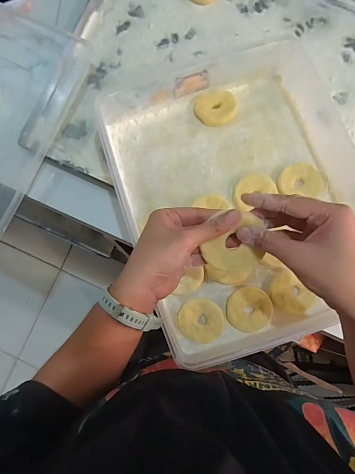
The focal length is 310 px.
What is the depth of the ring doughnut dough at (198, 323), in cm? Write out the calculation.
Endpoints: (176, 320), (225, 320)
Real size ≈ 6.4 cm
Size in the image = 225 - 176 = 49 px
Depth = focal length × real size / size in the image = 310 × 6.4 / 49 = 40.5 cm
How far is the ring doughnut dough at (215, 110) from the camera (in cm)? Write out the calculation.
Endpoints: (193, 108), (237, 108)
Real size ≈ 6.3 cm
Size in the image = 237 - 193 = 44 px
Depth = focal length × real size / size in the image = 310 × 6.3 / 44 = 44.4 cm
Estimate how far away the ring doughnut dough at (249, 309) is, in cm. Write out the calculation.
Endpoints: (225, 310), (273, 310)
Real size ≈ 6.4 cm
Size in the image = 273 - 225 = 48 px
Depth = focal length × real size / size in the image = 310 × 6.4 / 48 = 41.3 cm
